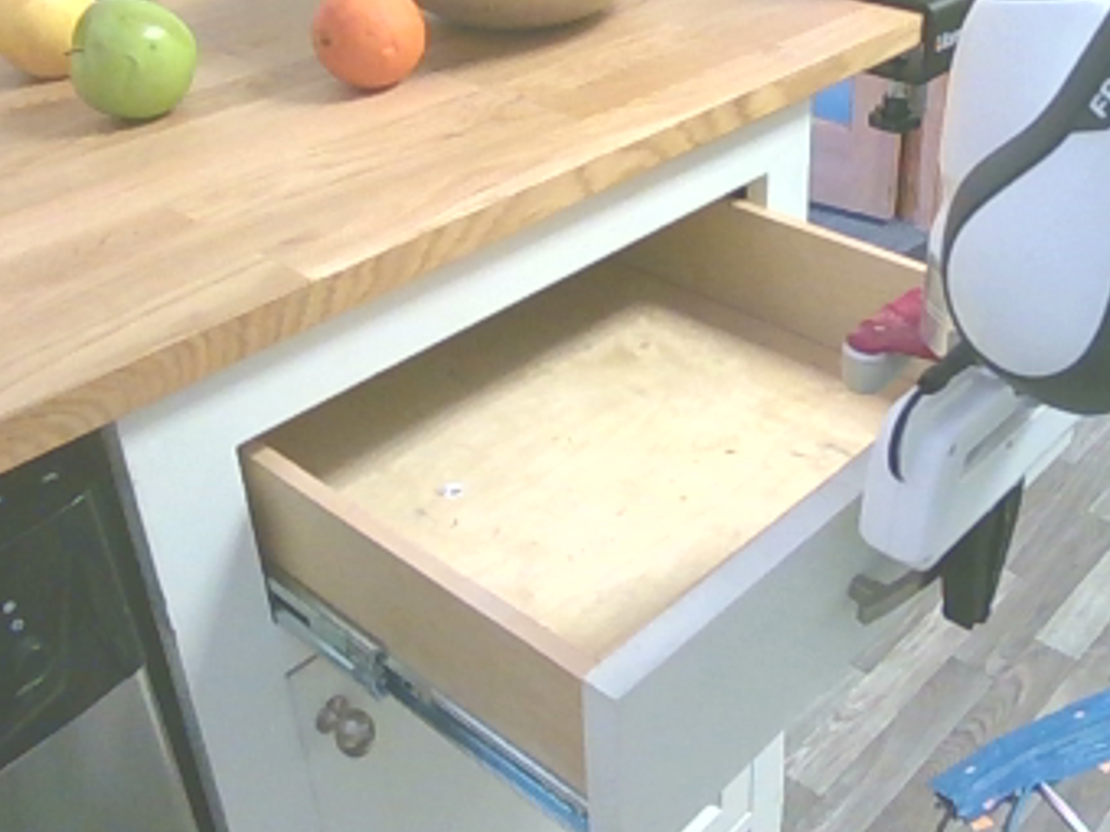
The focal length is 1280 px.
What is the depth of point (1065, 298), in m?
0.433
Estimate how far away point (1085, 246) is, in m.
0.426
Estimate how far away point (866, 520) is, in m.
0.581
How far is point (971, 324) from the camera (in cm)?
57.6
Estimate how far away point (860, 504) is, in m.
0.581
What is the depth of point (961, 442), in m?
0.569
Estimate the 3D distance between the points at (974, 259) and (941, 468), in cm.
12.9
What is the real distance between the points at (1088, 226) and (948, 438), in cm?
15.9
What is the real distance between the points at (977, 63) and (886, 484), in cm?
18.7
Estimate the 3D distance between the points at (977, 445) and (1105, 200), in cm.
19.8
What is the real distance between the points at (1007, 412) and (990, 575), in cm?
11.2
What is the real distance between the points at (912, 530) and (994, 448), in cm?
6.6
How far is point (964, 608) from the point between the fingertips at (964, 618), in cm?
1.7
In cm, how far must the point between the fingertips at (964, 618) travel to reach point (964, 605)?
1.9
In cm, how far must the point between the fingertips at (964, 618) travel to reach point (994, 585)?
2.8
